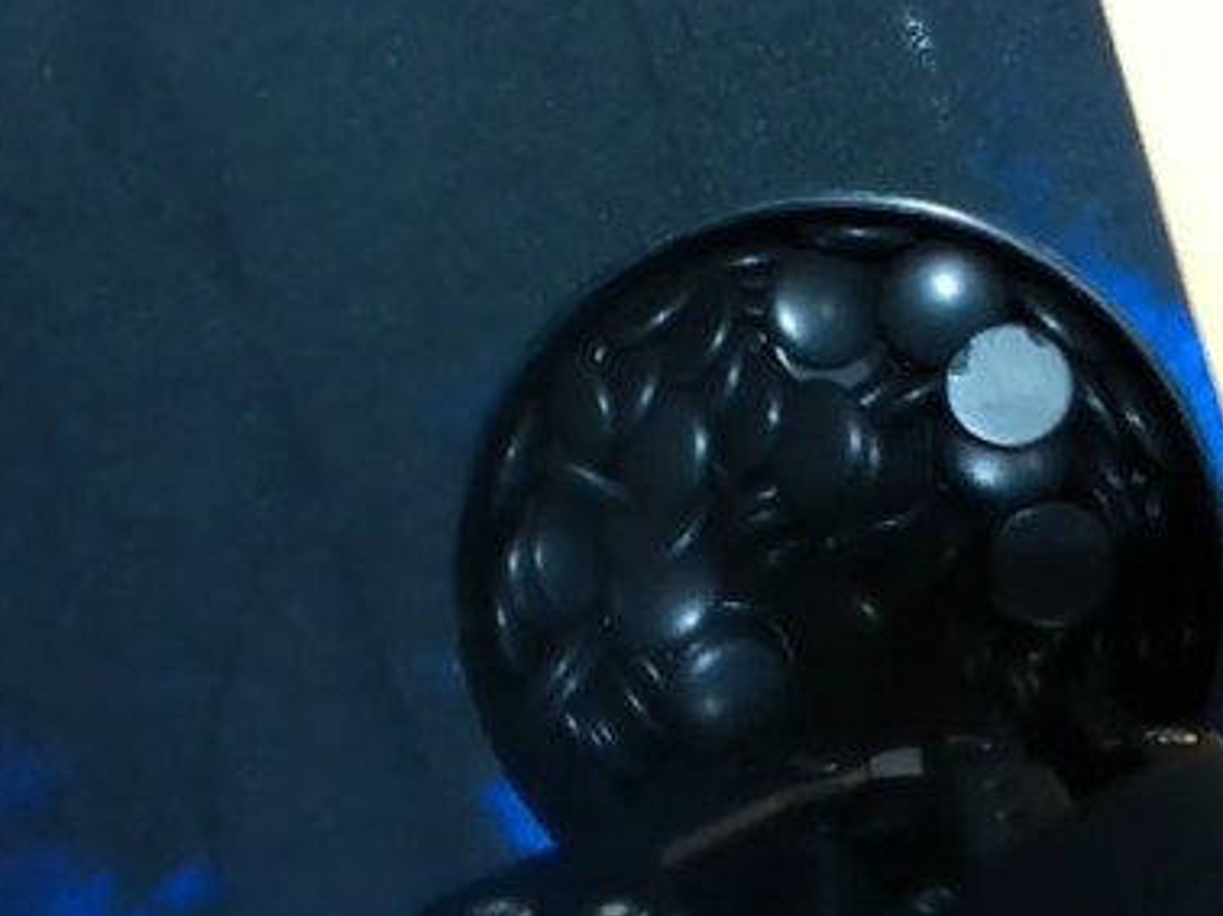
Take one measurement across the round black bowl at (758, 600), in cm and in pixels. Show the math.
True size ≈ 12.4 cm
Edge pixels: (458, 571), (1187, 424)
Size in pixels = √((1187 - 458)² + (571 - 424)²) = 744 px
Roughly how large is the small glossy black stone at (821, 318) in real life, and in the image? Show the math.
True size ≈ 1.9 cm
Edge pixels: (821, 254), (821, 367)
Size in pixels = 367 - 254 = 113 px
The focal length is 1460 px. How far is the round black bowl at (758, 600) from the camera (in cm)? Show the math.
Depth = focal length · true size / size in pixels = 1460 · 12.4 / 744 = 24.3 cm
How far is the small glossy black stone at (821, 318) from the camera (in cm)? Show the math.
Depth = focal length · true size / size in pixels = 1460 · 1.9 / 113 = 24.5 cm
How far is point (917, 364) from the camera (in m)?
0.245
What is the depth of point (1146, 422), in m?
0.239
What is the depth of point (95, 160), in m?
0.295
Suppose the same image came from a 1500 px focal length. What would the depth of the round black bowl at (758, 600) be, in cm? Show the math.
Depth = focal length · true size / size in pixels = 1500 · 12.4 / 744 = 25.0 cm
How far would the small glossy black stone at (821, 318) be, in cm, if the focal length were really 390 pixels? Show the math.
Depth = focal length · true size / size in pixels = 390 · 1.9 / 113 = 6.6 cm
